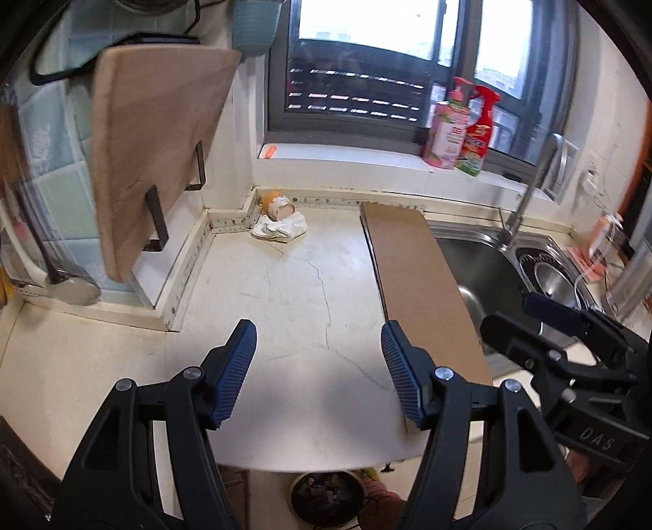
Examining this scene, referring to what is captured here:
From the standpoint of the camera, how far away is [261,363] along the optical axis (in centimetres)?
37.9

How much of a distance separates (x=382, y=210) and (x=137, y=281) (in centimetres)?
62.1

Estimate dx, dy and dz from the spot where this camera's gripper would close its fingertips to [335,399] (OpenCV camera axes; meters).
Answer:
(0.024, 0.180, 0.216)

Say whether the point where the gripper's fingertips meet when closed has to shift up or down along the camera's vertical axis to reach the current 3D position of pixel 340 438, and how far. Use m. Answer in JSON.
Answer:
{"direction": "down", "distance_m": 0.226}

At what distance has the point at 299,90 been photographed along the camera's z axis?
2.122 ft

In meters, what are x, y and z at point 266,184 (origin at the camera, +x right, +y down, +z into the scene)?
(-0.153, -0.214, 0.684)

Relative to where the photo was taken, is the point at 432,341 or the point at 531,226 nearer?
the point at 432,341

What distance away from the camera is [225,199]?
0.580 meters

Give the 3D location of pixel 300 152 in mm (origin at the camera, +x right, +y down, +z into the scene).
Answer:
(-56, -305, 672)

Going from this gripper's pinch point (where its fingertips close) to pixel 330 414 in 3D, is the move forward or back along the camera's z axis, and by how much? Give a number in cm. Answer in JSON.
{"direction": "forward", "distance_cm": 19.8}

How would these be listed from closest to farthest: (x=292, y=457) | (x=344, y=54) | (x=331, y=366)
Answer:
1. (x=292, y=457)
2. (x=331, y=366)
3. (x=344, y=54)

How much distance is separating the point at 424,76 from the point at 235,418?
1.010 meters

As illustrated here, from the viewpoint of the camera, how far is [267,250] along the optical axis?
55.9 cm

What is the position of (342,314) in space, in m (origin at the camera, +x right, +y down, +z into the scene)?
(0.042, 0.101, 0.459)

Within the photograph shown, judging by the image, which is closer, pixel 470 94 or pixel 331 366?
pixel 331 366

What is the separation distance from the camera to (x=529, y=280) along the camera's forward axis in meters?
0.596

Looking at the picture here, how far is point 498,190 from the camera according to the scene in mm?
717

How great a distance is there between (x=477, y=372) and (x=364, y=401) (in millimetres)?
228

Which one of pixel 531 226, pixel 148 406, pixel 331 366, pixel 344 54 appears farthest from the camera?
pixel 531 226

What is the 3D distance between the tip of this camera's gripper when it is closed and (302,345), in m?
0.301

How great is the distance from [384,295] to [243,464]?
1.301 feet

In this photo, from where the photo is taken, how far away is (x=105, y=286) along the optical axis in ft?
1.034

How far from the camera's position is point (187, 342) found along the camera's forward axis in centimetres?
38.6

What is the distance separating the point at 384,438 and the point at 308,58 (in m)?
0.922

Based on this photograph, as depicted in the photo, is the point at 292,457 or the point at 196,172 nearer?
the point at 292,457

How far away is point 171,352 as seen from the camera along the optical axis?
368 mm

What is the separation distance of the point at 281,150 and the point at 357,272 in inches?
16.54
